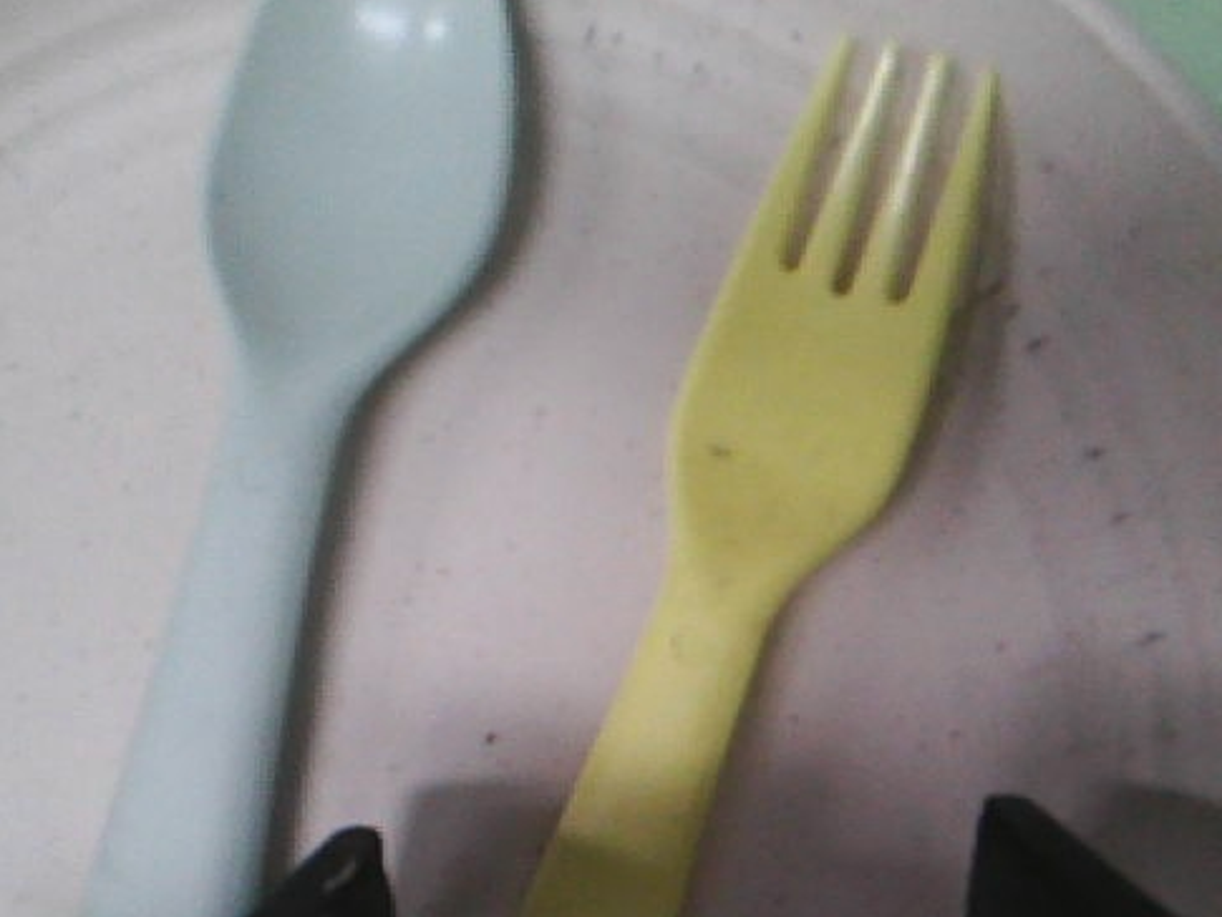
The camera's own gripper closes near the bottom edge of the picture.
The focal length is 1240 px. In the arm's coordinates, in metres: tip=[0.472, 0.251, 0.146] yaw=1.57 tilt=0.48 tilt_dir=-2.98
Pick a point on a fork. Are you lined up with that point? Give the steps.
Fork: at (815, 364)
Going straight down, the gripper lands at: (713, 884)
Offset right in the image ≈ 0.012 m
Offset up in the image ≈ 0.054 m
Image right, in the arm's axes = (cos(yaw), sin(yaw)) = (cos(1.57), sin(1.57)) = (0.001, 1.000)
Image up, in the arm's axes = (-sin(yaw), cos(yaw)) = (-1.000, 0.001)
Move = offset right · image right + offset up · image up = 0.012 · (0.001, 1.000) + 0.054 · (-1.000, 0.001) = (-0.054, 0.012) m
New position = tip + move = (0.472, 0.251) + (-0.054, 0.012) = (0.418, 0.263) m
Distance to move = √((-0.054)² + 0.012²) = 0.055 m
Lined up (within 0.02 m)? 0.055 ≥ 0.02, so no
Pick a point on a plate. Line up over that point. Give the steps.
Plate: at (1140, 603)
Going straight down, the gripper lands at: (713, 884)
Offset right in the image ≈ 0.046 m
Offset up in the image ≈ 0.029 m
Image right, in the arm's axes = (cos(yaw), sin(yaw)) = (cos(1.57), sin(1.57)) = (0.001, 1.000)
Image up, in the arm's axes = (-sin(yaw), cos(yaw)) = (-1.000, 0.001)
Move = offset right · image right + offset up · image up = 0.046 · (0.001, 1.000) + 0.029 · (-1.000, 0.001) = (-0.029, 0.046) m
New position = tip + move = (0.472, 0.251) + (-0.029, 0.046) = (0.443, 0.297) m
Distance to move = √((-0.029)² + 0.046²) = 0.054 m
Lined up before moving (within 0.02 m)? 0.054 ≥ 0.02, so no
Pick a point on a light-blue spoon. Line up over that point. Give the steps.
Light-blue spoon: at (361, 162)
Going straight down, the gripper lands at: (713, 884)
Offset right in the image ≈ -0.036 m
Offset up in the image ≈ 0.078 m
Image right, in the arm's axes = (cos(yaw), sin(yaw)) = (cos(1.57), sin(1.57)) = (0.001, 1.000)
Image up, in the arm's axes = (-sin(yaw), cos(yaw)) = (-1.000, 0.001)
Move = offset right · image right + offset up · image up = -0.036 · (0.001, 1.000) + 0.078 · (-1.000, 0.001) = (-0.078, -0.036) m
New position = tip + move = (0.472, 0.251) + (-0.078, -0.036) = (0.394, 0.215) m
Distance to move = √((-0.078)² + (-0.036)²) = 0.086 m
Lined up before moving (within 0.02 m)? 0.086 ≥ 0.02, so no
